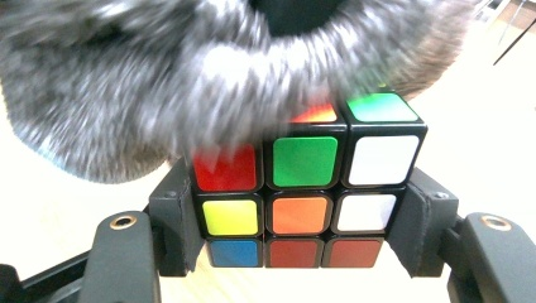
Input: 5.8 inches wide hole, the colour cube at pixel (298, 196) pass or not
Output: yes
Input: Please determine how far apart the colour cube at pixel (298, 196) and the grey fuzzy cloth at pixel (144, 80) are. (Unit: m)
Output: Somewhere around 0.054 meters.
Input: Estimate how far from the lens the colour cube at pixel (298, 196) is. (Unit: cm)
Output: I'd estimate 7.8 centimeters.
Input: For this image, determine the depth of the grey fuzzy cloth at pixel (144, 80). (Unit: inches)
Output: That's 3.0 inches.
